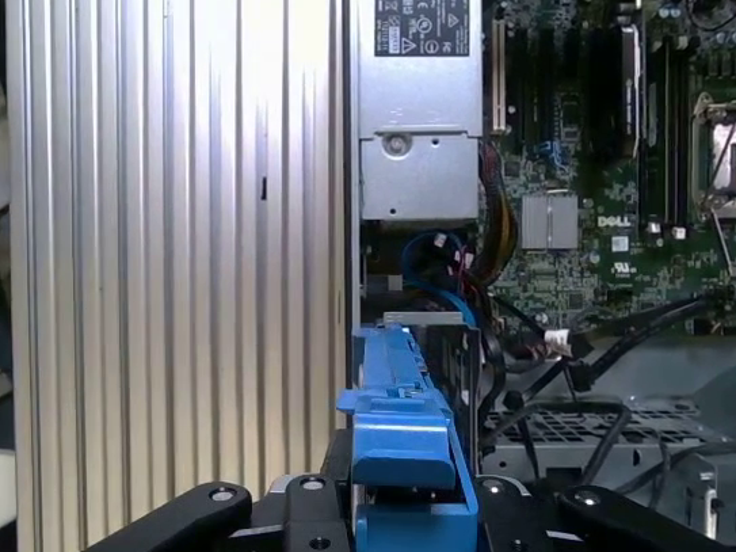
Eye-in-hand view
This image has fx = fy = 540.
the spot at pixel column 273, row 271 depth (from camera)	45 cm
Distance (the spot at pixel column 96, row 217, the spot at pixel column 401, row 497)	42 cm
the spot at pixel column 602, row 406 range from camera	41 cm
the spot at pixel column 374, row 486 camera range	11 cm
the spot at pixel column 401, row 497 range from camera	11 cm
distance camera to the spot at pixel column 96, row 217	44 cm
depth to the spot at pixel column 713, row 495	30 cm
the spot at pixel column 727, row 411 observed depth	37 cm
